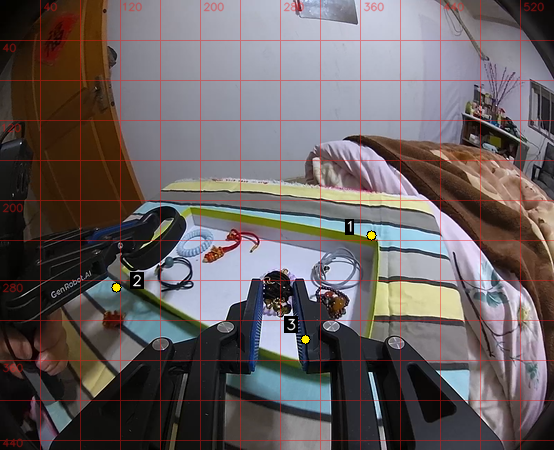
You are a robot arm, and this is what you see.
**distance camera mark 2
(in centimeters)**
23.1 cm

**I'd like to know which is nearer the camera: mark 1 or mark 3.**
mark 3

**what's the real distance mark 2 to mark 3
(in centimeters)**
28.6 cm

